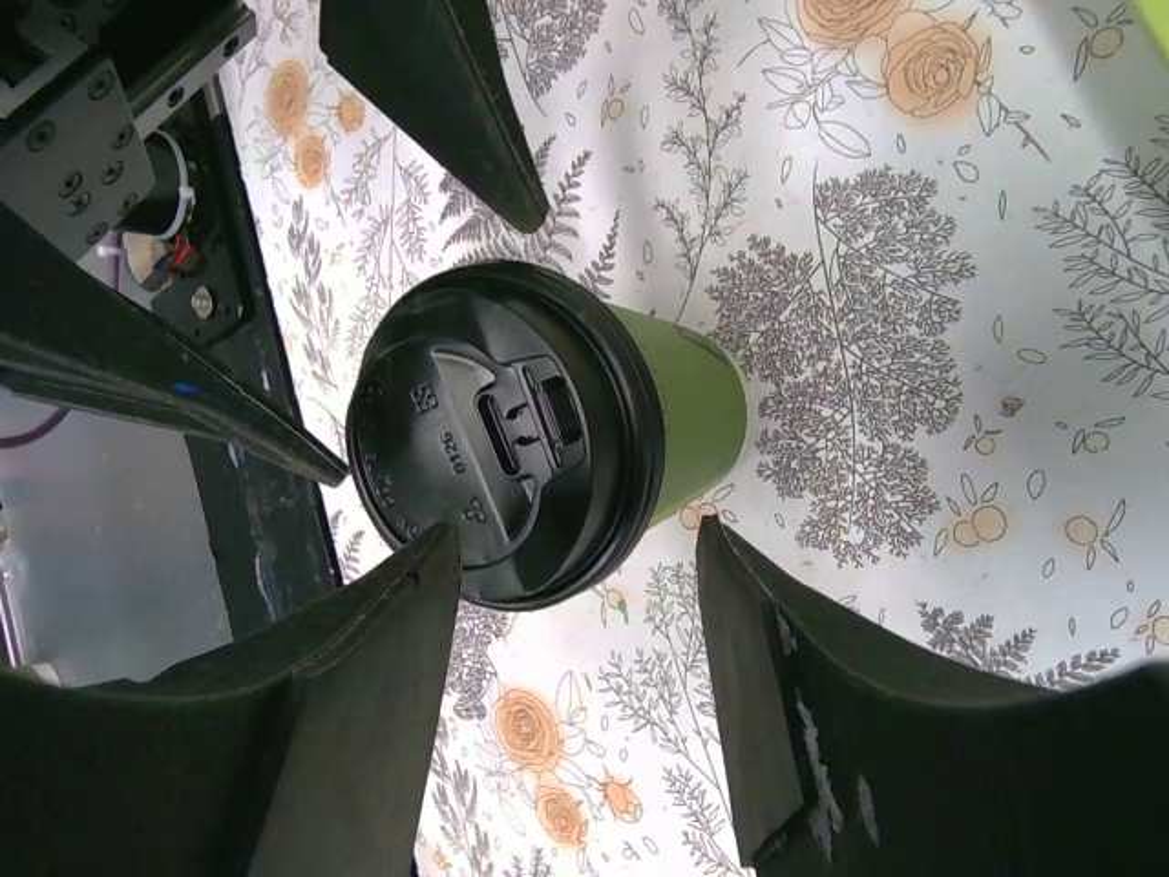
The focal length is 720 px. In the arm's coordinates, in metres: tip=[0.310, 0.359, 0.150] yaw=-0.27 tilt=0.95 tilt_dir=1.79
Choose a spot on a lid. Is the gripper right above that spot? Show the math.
Lid: pixel (505, 412)
Going straight down, the gripper lands at: (629, 523)
Error right in the picture ≈ -0.026 m
Error up in the picture ≈ 0.026 m
Picture right, in the arm's axes = (cos(yaw), sin(yaw)) = (cos(-0.27), sin(-0.27)) = (0.964, -0.267)
Picture up, in the arm's axes = (-sin(yaw), cos(yaw)) = (0.267, 0.964)
Move = error right × picture right + error up × picture up = -0.026 × (0.964, -0.267) + 0.026 × (0.267, 0.964) = (-0.018, 0.032) m
Target = tip + move = (0.310, 0.359) + (-0.018, 0.032) = (0.292, 0.391) m
Distance to move = √((-0.018)² + 0.032²) = 0.037 m
Lined up (within 0.02 m)? 0.037 ≥ 0.02, so no
